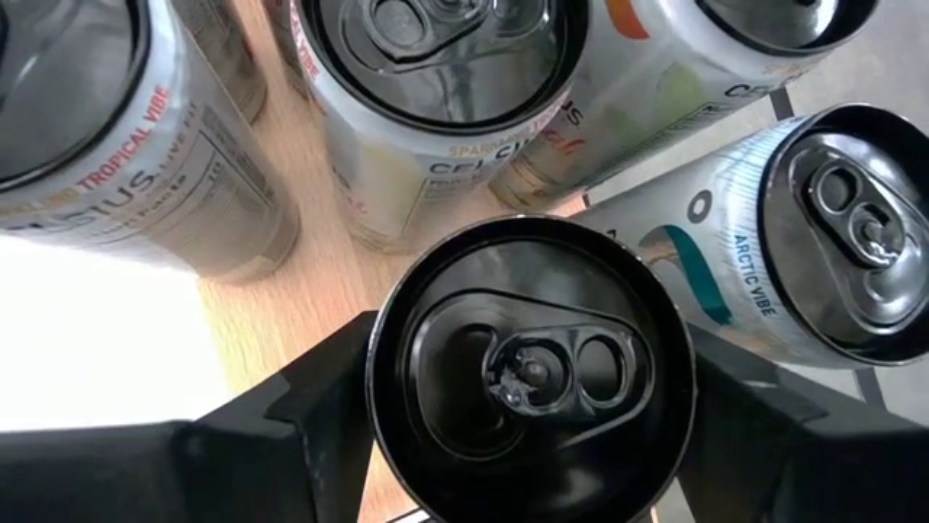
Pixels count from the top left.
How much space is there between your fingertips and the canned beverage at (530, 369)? 0.029 meters
